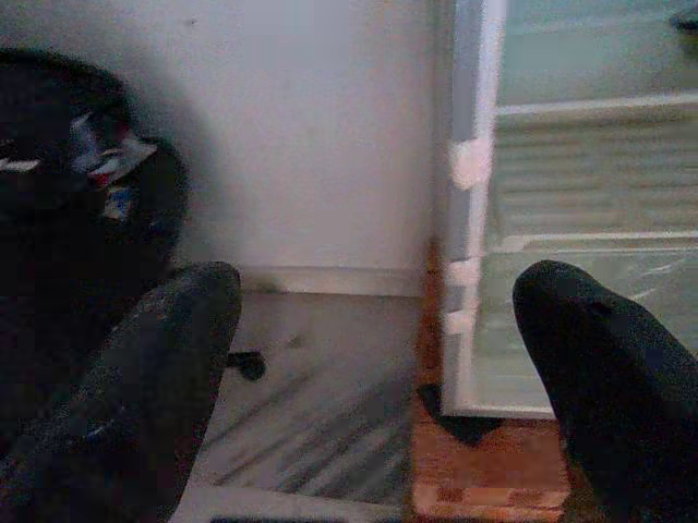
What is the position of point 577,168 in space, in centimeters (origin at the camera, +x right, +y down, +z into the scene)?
(27.6, -11.8, 54.1)

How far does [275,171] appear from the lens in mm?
871

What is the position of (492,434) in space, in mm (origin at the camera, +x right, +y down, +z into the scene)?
(198, 242, 628)

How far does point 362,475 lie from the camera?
0.801 m

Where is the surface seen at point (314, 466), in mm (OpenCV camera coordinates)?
(-71, 378, 822)

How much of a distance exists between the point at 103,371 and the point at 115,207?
0.619 metres

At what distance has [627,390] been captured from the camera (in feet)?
0.204

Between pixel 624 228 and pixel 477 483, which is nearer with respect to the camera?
pixel 624 228

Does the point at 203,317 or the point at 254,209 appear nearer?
the point at 203,317

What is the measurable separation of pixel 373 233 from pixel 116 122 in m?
0.516

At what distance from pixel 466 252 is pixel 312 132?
0.494 m

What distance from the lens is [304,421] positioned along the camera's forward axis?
2.882 ft

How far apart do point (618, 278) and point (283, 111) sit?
0.588m

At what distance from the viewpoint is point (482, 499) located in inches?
24.23

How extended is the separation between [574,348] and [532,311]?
17 millimetres

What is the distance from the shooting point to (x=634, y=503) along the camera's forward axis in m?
0.062

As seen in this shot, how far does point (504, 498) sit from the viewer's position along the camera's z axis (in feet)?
1.986

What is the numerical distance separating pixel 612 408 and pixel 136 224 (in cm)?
64.8

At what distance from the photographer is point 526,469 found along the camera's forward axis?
59.7 cm

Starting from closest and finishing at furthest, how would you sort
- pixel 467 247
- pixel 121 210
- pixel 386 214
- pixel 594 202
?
1. pixel 467 247
2. pixel 594 202
3. pixel 121 210
4. pixel 386 214

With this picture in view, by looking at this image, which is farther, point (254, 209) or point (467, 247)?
point (254, 209)

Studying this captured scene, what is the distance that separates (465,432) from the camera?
629mm

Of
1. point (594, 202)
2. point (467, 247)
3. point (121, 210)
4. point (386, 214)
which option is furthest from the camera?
point (386, 214)
